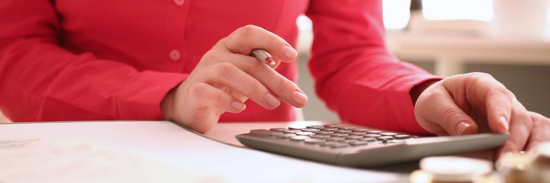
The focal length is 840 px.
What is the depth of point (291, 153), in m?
0.580
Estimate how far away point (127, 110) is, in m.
0.779
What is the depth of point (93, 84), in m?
0.794
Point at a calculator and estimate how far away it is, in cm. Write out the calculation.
Location: (363, 143)
Opposite edges: (235, 137), (499, 146)
Size in pixels = √((499 - 235)² + (146 - 137)²) = 264 px
Physical size ≈ 18.0 cm
Distance = focal length · physical size / size in pixels = 840 · 18.0 / 264 = 57.3 cm
